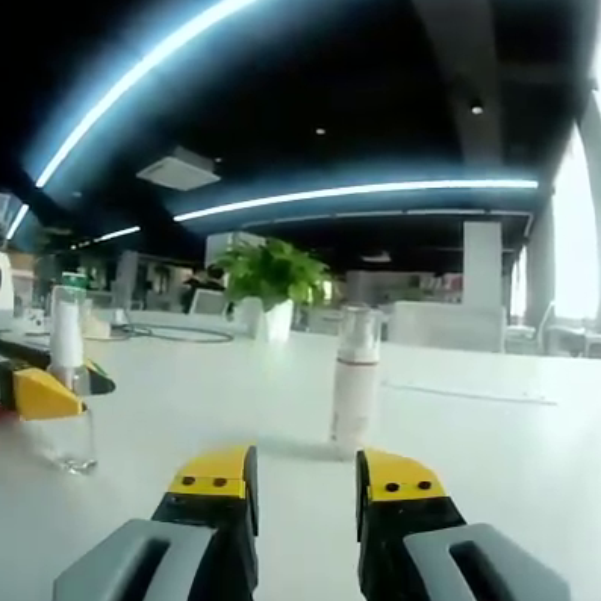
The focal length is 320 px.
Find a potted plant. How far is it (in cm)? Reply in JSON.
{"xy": [271, 276], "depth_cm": 92.0}
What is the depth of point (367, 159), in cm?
343.4
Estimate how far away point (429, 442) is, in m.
0.269
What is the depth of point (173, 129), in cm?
292.7
